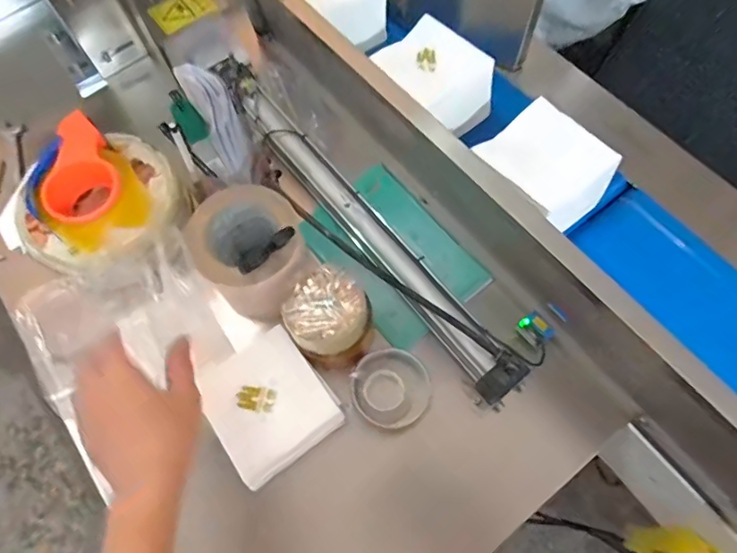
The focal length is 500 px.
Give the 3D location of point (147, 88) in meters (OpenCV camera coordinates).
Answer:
(-0.332, -0.282, 0.744)

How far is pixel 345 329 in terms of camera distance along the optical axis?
47.9cm

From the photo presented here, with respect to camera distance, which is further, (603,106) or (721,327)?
(603,106)

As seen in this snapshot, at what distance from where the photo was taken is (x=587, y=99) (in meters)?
0.726

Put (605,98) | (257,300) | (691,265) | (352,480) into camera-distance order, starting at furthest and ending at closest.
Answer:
1. (352,480)
2. (605,98)
3. (691,265)
4. (257,300)

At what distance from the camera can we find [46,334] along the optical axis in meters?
0.516

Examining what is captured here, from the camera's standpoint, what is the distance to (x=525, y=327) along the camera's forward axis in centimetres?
55.7

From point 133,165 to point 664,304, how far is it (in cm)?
68.3

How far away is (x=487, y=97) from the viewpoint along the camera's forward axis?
64.8 cm

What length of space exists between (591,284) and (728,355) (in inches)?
12.03

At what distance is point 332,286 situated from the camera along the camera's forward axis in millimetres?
499

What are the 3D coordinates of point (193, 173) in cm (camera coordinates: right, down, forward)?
(-20.9, -12.3, 59.5)

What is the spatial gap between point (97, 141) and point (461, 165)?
405 millimetres

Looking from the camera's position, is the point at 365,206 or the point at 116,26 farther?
the point at 116,26

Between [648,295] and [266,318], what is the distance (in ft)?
1.583

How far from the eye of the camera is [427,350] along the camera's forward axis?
2.066ft

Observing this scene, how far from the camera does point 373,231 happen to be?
0.582 m

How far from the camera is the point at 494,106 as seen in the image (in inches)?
27.16

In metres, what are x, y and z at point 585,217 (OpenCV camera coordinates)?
(0.284, -0.077, 0.661)

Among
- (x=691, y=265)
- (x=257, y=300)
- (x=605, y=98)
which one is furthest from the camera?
(x=605, y=98)

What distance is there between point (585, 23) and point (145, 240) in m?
1.317

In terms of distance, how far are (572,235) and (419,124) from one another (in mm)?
304

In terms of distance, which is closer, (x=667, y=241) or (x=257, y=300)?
(x=257, y=300)
